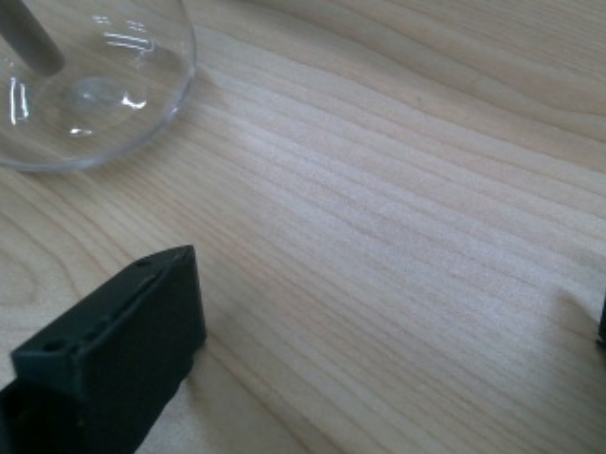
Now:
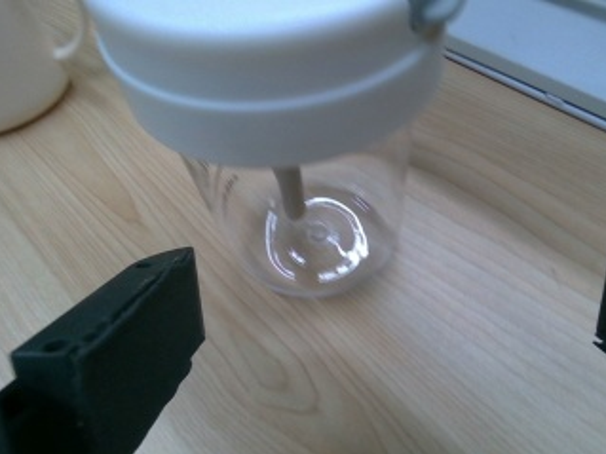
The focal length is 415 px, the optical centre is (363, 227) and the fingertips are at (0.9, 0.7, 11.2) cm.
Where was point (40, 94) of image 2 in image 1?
out of view
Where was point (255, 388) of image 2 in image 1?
out of view
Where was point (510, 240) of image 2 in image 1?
[362, 71]
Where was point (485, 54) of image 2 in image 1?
out of view
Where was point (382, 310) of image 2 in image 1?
[181, 178]
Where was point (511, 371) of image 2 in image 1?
[359, 229]
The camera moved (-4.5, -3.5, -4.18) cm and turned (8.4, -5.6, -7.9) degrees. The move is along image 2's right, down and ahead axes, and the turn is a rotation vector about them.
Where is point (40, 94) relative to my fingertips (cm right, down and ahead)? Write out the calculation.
Match in image 1: out of view, so can't triangulate
Estimated depth ≈ 22.2 cm
Right of the camera ≈ -17.5 cm
Down from the camera ≈ -7.2 cm
From the fingertips = (right, down, depth) - fingertips = (-17.5, -7.2, 22.2) - (0.9, 0.7, 11.2) = (-18.4, -7.9, 11.0) cm
Between the fingers? no
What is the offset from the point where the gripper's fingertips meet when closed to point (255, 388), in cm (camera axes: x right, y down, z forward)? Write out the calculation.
Match in image 1: out of view, so can't triangulate
Estimated depth ≈ 14.5 cm
Right of the camera = (x - centre x) · depth / focal length = (255 - 363) · 14.5 / 415 = -3.8 cm
Down from the camera = (y - centre y) · depth / focal length = (388 - 227) · 14.5 / 415 = 5.6 cm
From the fingertips = (right, down, depth) - fingertips = (-3.8, 5.6, 14.5) - (0.9, 0.7, 11.2) = (-4.7, 4.9, 3.3) cm
Between the fingers? no
